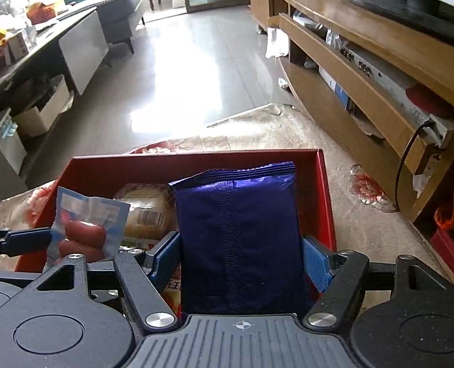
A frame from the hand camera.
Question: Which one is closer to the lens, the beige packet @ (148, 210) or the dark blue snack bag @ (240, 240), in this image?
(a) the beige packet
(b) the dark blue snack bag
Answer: b

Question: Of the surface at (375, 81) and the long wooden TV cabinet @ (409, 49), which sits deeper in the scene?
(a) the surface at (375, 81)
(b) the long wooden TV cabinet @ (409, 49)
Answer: a

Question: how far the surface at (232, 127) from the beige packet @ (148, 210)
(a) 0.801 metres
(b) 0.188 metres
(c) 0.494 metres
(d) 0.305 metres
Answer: b

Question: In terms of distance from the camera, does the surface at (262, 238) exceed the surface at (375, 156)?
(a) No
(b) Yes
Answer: a

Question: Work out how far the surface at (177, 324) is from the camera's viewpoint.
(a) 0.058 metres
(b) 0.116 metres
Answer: a

